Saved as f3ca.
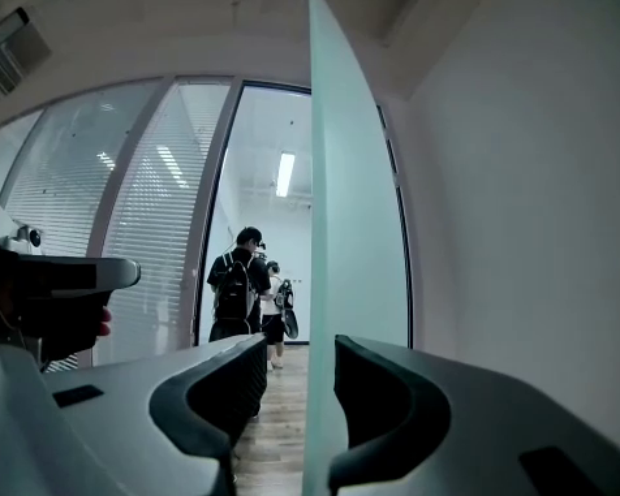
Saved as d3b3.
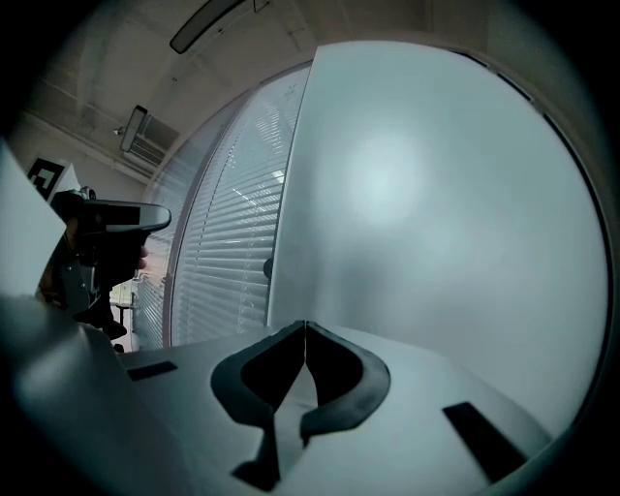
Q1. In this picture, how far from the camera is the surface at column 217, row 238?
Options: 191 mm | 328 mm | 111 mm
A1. 328 mm

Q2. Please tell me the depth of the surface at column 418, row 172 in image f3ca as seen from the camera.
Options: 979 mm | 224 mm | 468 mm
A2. 979 mm

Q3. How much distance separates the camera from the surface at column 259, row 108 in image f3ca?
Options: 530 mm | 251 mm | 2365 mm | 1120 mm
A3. 2365 mm

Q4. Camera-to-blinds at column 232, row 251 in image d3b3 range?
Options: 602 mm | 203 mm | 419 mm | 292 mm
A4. 292 mm

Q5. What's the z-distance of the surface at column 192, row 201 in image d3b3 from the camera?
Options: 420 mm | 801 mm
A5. 420 mm

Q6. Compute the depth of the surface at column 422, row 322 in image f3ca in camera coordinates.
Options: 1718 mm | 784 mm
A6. 784 mm

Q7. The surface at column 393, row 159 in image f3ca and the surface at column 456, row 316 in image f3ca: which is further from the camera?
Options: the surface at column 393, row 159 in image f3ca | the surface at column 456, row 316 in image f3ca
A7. the surface at column 393, row 159 in image f3ca

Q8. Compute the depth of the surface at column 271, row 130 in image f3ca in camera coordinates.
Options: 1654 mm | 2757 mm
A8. 2757 mm

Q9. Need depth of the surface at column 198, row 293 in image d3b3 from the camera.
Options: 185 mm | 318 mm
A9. 318 mm

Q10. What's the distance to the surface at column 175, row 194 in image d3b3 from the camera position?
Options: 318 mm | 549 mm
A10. 549 mm

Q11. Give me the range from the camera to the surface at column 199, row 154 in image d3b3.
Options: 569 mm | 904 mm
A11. 569 mm

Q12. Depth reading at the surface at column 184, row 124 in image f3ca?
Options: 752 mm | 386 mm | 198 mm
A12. 752 mm

